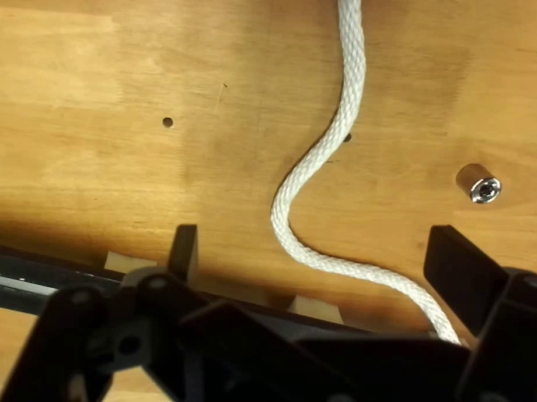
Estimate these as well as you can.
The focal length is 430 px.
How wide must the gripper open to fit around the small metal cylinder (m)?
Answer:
approx. 0.026 m
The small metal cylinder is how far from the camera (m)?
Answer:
approx. 0.370 m
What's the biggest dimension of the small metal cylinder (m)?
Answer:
approx. 0.038 m
